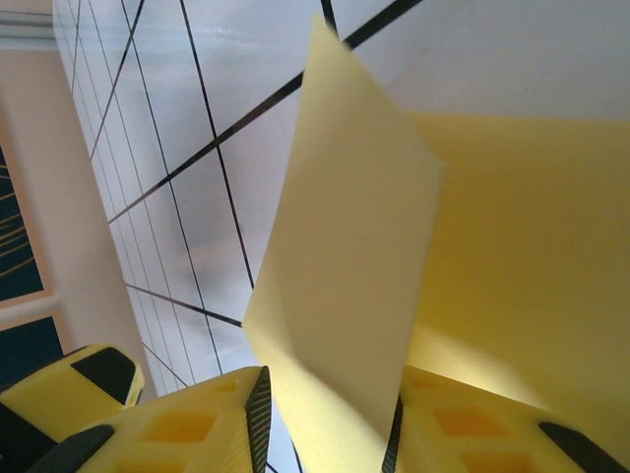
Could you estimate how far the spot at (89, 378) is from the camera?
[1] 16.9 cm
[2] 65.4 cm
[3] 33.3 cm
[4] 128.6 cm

[1] 16.9 cm

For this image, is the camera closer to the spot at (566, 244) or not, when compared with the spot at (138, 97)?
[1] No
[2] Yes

[2] Yes

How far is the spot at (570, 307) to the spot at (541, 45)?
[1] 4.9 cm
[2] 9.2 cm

[1] 4.9 cm

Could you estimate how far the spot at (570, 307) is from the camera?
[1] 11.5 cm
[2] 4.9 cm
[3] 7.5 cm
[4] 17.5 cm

[3] 7.5 cm

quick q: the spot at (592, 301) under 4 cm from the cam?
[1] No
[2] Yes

[1] No

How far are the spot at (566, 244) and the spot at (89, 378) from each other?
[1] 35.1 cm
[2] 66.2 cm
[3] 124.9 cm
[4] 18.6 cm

[4] 18.6 cm

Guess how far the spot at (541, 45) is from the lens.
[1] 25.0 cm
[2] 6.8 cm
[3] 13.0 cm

[2] 6.8 cm

